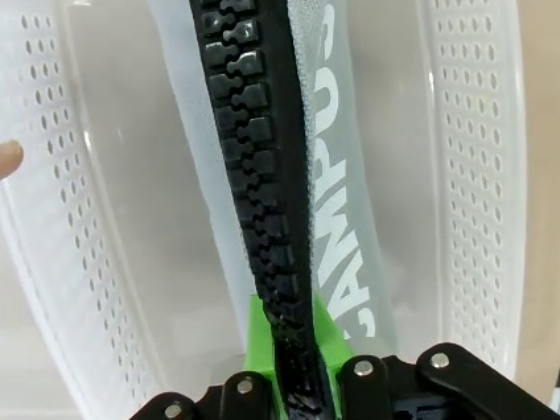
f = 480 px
Let me know the depth of the surface at (157, 255). I need it in centimeters.
Answer:
26cm.
Could you estimate how far the surface at (4, 32) is from the camera (centimeters)?
Answer:
17cm.
Between the surface at (435, 40) and the surface at (256, 221), which is nearer the lens?
Answer:
The surface at (256, 221).
closer to camera: the surface at (433, 312) or the surface at (300, 329)?
Answer:
The surface at (300, 329).
What is the depth value of the surface at (116, 81) (centimeters)?
Answer:
23cm.
